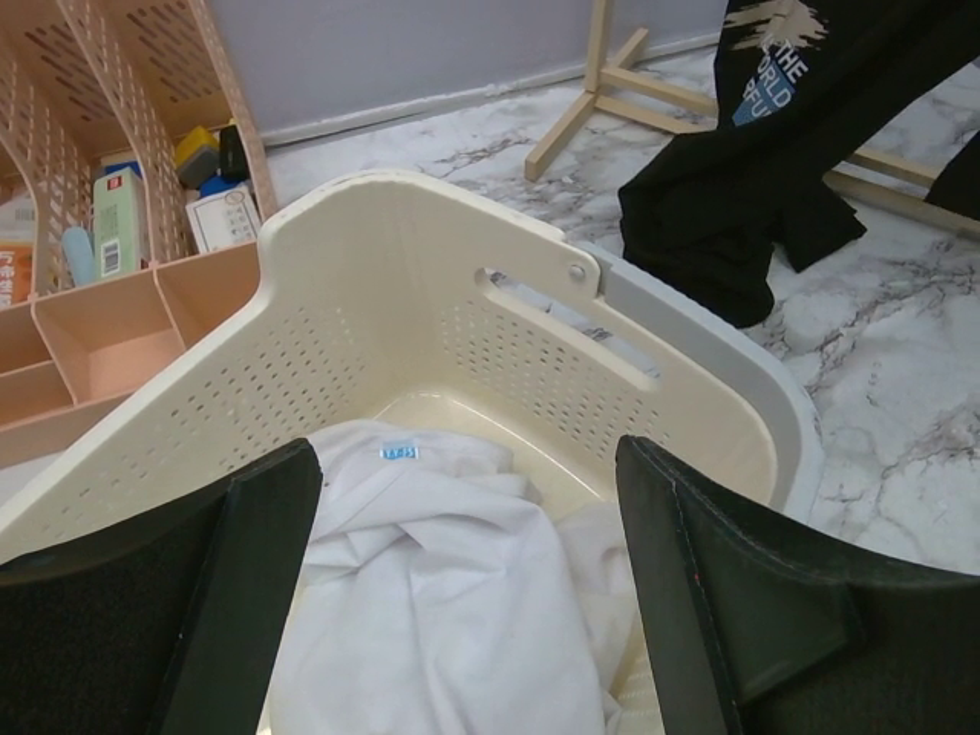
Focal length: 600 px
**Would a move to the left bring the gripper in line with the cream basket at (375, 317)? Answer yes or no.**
yes

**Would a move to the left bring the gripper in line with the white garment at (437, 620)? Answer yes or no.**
yes

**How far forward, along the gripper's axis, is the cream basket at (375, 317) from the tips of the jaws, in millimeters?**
187 millimeters

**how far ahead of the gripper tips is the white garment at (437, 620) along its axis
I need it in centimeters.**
2.4 centimeters

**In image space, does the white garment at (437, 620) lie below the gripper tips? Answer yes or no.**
yes

